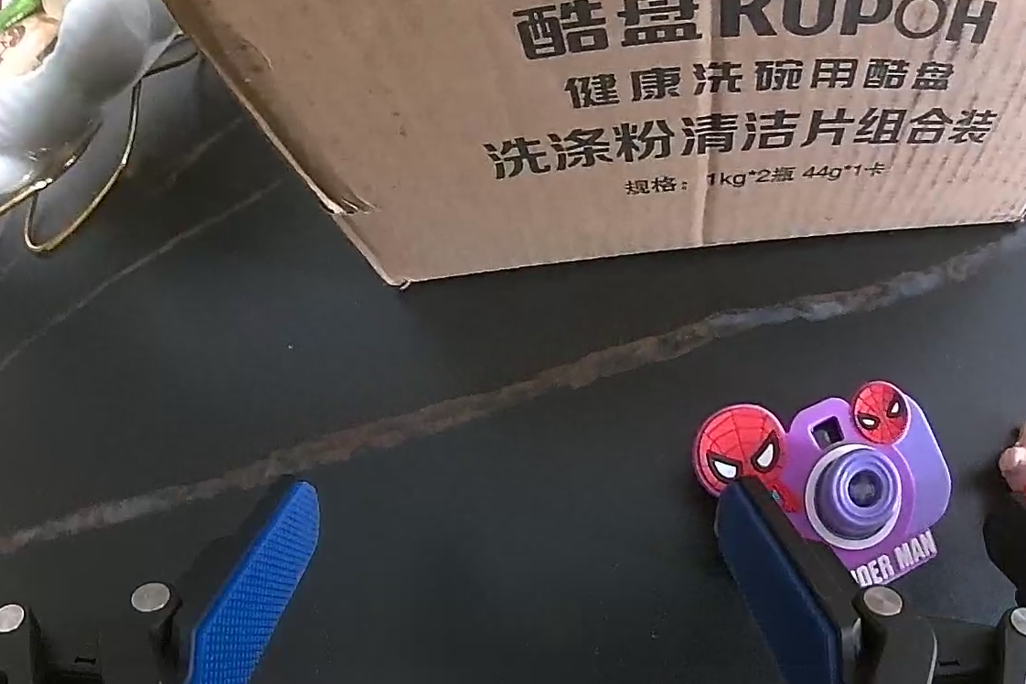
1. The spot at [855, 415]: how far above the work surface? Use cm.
It's 2.0 centimeters up.
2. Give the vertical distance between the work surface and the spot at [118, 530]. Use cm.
It's 0.0 centimeters up.
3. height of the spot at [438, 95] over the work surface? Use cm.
It's 7.9 centimeters up.
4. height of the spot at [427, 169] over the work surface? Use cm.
Its height is 5.7 centimeters.
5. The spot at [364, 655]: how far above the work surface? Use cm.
It's 0.0 centimeters up.
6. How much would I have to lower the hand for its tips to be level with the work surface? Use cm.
The tips are 2.2 centimeters up.
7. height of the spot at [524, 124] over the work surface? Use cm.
It's 6.6 centimeters up.
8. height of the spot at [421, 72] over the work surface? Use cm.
It's 8.6 centimeters up.
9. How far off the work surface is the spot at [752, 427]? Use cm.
Its height is 1.6 centimeters.
